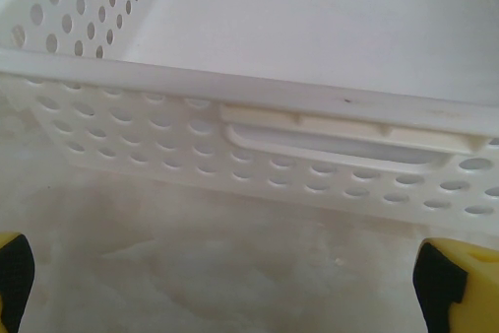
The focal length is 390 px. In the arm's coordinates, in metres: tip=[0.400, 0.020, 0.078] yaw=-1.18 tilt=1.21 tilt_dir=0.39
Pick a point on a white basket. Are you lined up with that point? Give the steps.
White basket: pixel (307, 50)
Where the gripper would land if it went straight down: (222, 328)
Error right in the picture ≈ 0.052 m
Error up in the picture ≈ 0.152 m
Picture right, in the arm's axes = (cos(yaw), sin(yaw)) = (cos(-1.18), sin(-1.18)) = (0.381, -0.925)
Picture up, in the arm's axes = (-sin(yaw), cos(yaw)) = (0.925, 0.381)
Move = error right × picture right + error up × picture up = 0.052 × (0.381, -0.925) + 0.152 × (0.925, 0.381) = (0.160, 0.010) m
Target = tip + move = (0.400, 0.020) + (0.160, 0.010) = (0.560, 0.030) m
Distance to move = √(0.160² + 0.010²) = 0.160 m
Lined up (within 0.02 m)? 0.160 ≥ 0.02, so no
